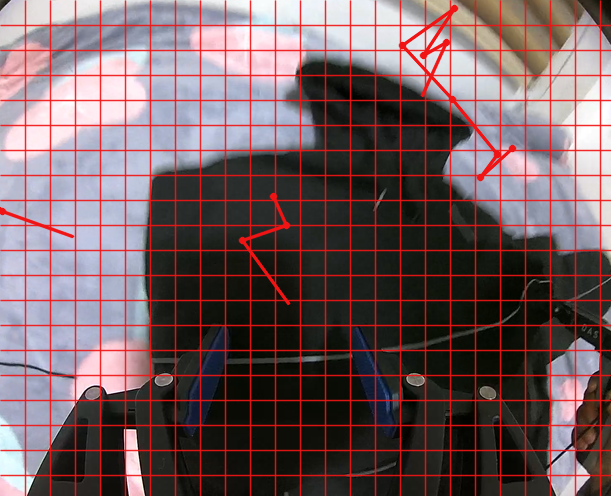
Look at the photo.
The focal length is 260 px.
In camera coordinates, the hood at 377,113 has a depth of 0.353 m.
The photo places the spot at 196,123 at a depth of 0.288 m.
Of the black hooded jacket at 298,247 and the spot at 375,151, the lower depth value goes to the black hooded jacket at 298,247.
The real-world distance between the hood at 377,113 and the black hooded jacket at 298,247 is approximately 0.276 m.
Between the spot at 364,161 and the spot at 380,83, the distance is 0.165 m.
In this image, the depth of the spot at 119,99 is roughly 0.255 m.
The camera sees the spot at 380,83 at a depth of 0.332 m.
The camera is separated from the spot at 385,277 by 0.230 m.
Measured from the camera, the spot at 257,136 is 0.309 m away.
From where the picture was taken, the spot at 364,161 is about 0.294 m away.
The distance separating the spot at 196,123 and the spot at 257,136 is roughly 0.085 m.
